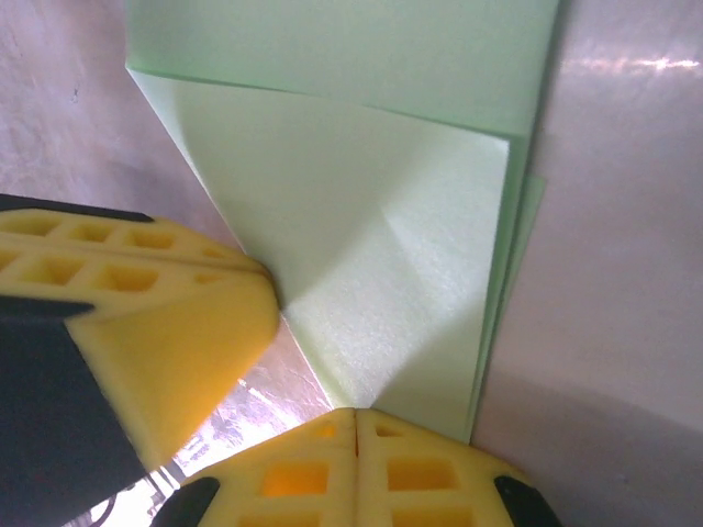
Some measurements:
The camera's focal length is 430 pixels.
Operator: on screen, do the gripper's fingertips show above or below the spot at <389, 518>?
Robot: above
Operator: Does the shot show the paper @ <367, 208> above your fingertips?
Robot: yes
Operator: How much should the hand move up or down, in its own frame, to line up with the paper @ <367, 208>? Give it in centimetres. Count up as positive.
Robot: 5.1
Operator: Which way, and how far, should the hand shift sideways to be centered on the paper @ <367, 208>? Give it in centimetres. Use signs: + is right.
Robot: 0.2
